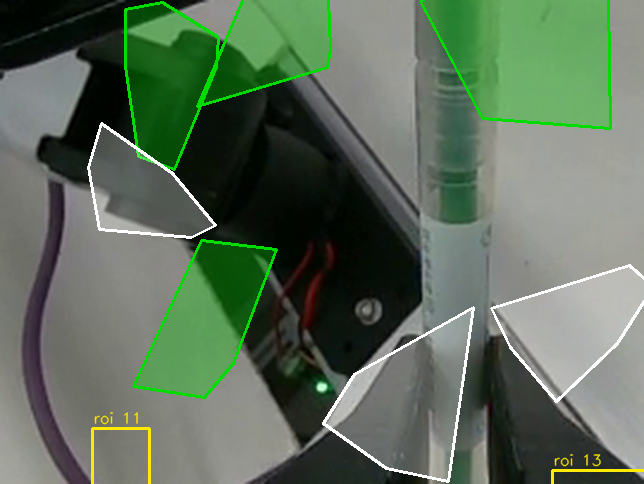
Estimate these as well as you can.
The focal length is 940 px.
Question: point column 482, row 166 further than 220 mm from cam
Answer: Nope.

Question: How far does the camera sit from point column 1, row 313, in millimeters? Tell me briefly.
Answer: Depth: 687 mm.

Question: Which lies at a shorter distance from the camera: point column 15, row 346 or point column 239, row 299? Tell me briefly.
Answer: It looks like point column 239, row 299 is nearer.

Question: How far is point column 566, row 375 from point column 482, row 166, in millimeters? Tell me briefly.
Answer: That's roughly 305 mm.

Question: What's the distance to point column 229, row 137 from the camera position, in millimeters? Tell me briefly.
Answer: Roughly 428 mm.

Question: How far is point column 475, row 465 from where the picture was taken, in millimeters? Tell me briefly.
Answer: Maybe 149 mm.

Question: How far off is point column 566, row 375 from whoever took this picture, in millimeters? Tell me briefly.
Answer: Its depth is about 400 mm.

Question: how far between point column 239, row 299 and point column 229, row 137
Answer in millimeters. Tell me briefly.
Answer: They're about 137 mm apart.

